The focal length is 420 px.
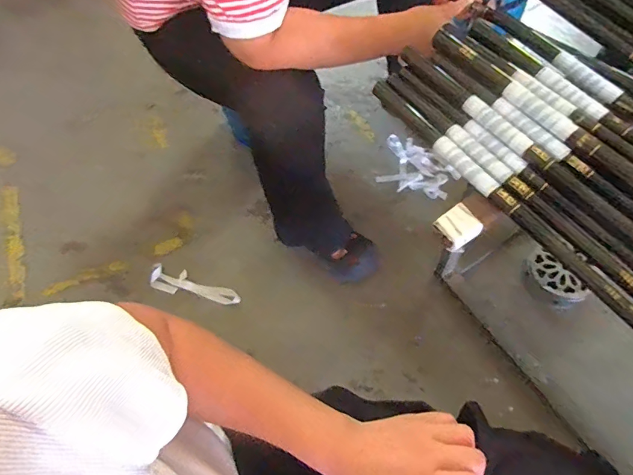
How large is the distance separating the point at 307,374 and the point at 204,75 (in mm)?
624

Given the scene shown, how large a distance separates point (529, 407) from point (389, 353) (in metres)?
0.277

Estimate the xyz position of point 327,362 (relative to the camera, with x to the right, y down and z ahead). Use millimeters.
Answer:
(24, 255, 849)

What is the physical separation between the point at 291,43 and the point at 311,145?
0.292 metres

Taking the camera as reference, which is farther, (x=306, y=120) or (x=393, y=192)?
(x=393, y=192)

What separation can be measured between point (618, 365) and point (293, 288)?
0.633m

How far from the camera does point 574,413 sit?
726mm

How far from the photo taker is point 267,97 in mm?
825

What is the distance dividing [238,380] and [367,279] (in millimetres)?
529

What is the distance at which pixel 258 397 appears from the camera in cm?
38.4

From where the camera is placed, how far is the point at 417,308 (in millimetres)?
872

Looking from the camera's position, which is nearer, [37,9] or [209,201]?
[209,201]

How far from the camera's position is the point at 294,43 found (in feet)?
1.913

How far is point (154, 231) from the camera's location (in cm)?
107.2

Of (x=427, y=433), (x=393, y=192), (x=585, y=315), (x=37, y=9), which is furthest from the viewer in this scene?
(x=37, y=9)

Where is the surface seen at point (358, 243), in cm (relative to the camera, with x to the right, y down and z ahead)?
(8.9, 1.4, 88.4)

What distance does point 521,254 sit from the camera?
32.99 inches

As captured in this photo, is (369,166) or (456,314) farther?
(369,166)

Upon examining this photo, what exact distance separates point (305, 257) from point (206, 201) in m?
0.345

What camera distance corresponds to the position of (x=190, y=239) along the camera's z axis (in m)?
1.054

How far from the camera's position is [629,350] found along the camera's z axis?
0.711 meters

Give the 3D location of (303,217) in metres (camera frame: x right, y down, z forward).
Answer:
(-0.028, -0.042, 0.906)

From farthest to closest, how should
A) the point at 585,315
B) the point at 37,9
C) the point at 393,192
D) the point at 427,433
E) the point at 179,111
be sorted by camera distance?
the point at 37,9, the point at 179,111, the point at 393,192, the point at 585,315, the point at 427,433
